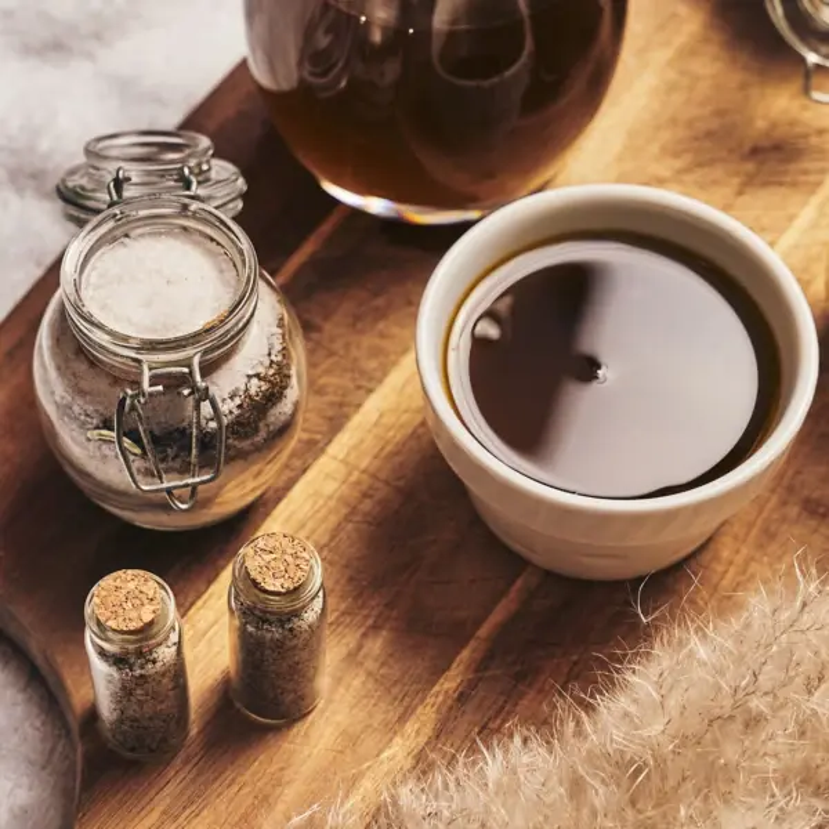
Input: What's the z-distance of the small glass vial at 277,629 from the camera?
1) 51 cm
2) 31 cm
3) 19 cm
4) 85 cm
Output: 1
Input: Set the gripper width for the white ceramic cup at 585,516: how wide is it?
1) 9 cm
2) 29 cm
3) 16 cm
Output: 1
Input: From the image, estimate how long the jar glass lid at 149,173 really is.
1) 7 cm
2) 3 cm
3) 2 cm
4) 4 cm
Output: 4
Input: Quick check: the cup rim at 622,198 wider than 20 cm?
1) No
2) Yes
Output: 1
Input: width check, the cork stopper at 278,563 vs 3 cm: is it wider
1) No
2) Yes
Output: 1
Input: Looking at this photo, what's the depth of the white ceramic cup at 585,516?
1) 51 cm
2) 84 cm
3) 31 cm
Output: 1
